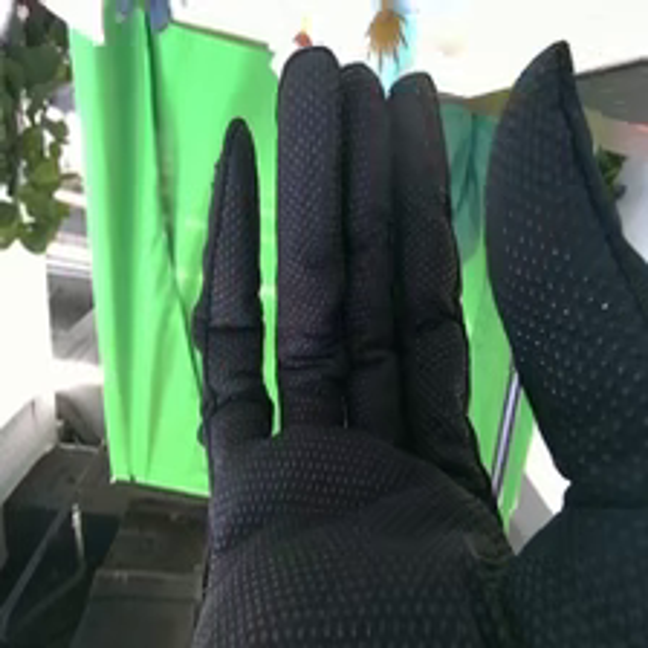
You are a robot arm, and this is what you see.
Let me know the depth of point (201, 472).
Answer: Close to 101 centimetres.
